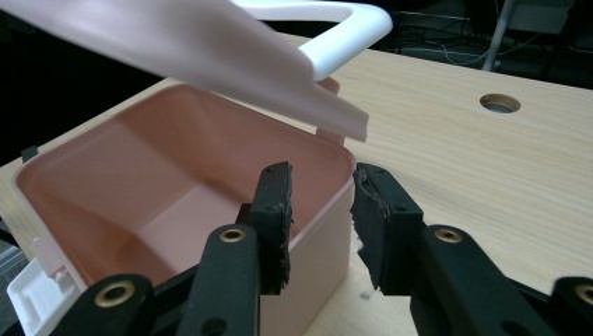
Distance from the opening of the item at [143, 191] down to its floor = 12.4 cm
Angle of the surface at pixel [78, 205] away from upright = 1 degree
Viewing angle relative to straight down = 46 degrees
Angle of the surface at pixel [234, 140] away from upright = 1 degree
